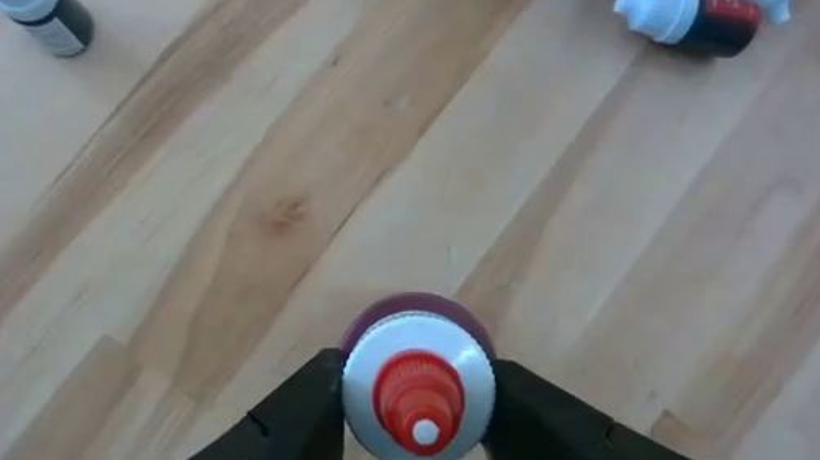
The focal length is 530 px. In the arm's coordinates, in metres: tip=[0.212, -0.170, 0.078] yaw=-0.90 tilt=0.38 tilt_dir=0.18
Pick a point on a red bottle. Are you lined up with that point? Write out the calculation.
Red bottle: pixel (417, 392)
Spot straight below the gripper: (419, 378)
Offset right in the picture ≈ -0.007 m
Offset up in the picture ≈ 0.001 m
Picture right, in the arm's axes = (cos(yaw), sin(yaw)) = (cos(-0.90), sin(-0.90)) = (0.622, -0.783)
Picture up, in the arm's axes = (-sin(yaw), cos(yaw)) = (0.783, 0.622)
Move = offset right · picture right + offset up · picture up = -0.007 · (0.622, -0.783) + 0.001 · (0.783, 0.622) = (-0.004, 0.006) m
Target = tip + move = (0.212, -0.170) + (-0.004, 0.006) = (0.208, -0.164) m
Length of the move = √((-0.004)² + 0.006²) = 0.007 m
Lined up (within 0.02 m)? 0.007 < 0.02, so yes
